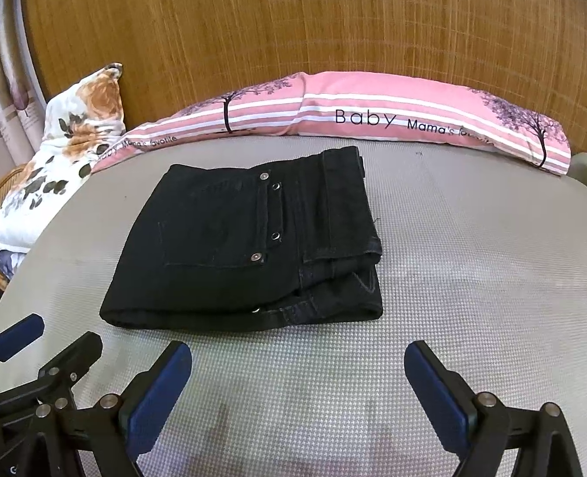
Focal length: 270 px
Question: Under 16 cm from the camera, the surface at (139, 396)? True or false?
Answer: true

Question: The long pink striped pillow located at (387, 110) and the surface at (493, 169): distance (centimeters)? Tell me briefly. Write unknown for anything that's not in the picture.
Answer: Straight line: 20.0 cm.

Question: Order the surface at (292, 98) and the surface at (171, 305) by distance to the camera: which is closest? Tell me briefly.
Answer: The surface at (171, 305).

